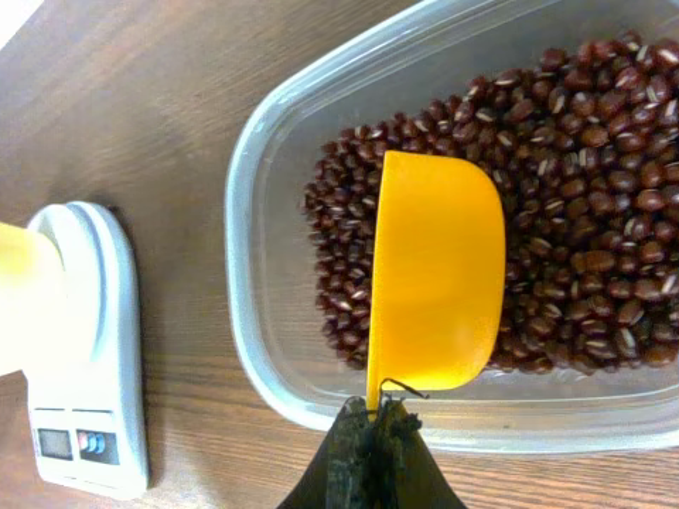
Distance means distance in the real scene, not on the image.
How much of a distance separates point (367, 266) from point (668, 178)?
0.096 m

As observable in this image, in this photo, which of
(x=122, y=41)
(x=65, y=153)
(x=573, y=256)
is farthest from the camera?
(x=65, y=153)

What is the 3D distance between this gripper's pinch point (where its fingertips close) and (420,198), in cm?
5.2

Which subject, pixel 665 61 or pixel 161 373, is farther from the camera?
pixel 161 373

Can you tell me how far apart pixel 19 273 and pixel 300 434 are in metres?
0.217

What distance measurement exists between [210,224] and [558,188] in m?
0.230

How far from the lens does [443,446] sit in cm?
12.1

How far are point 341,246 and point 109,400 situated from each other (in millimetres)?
244

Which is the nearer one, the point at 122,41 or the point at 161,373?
the point at 161,373

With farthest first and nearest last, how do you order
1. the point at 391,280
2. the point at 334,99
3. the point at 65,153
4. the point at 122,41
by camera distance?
the point at 65,153 → the point at 122,41 → the point at 334,99 → the point at 391,280

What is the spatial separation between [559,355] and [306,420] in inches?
3.06

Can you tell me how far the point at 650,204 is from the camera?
0.371 feet

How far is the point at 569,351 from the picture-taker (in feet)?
0.404

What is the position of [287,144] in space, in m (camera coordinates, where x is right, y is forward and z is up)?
(-0.018, 0.171, 0.040)

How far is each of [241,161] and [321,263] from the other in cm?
4.8

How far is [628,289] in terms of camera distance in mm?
115

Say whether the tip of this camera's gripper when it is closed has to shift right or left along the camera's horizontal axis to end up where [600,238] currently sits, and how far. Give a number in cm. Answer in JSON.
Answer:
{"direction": "right", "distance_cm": 6.5}

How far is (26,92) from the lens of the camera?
539mm

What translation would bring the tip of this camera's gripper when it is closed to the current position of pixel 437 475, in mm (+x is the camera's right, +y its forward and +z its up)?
(6, -32, 4)

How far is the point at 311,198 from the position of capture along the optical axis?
18.3 centimetres

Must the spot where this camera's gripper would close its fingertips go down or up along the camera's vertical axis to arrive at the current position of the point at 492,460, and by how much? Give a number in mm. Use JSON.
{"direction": "down", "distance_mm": 47}

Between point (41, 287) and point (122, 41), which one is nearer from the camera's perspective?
point (41, 287)

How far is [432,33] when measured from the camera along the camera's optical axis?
12.7 centimetres

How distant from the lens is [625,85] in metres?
0.115

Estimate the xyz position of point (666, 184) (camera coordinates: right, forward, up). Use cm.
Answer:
(8.5, 11.2, 1.8)

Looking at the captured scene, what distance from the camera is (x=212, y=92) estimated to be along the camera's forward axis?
313 millimetres

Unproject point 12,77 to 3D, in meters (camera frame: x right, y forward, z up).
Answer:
(-0.384, 0.573, 0.209)
